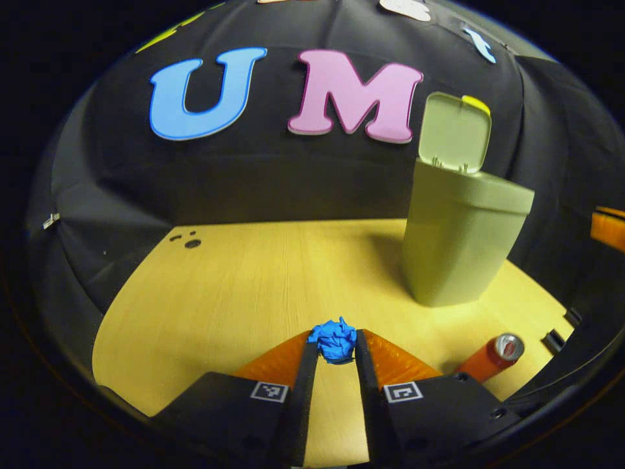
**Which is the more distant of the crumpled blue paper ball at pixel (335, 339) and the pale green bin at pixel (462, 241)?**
pale green bin

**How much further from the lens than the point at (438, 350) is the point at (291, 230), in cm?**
38.9

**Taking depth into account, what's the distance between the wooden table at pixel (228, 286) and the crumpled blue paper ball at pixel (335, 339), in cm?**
34.6

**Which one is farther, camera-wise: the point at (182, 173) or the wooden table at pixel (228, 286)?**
point at (182, 173)

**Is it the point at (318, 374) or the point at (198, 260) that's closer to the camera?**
point at (318, 374)

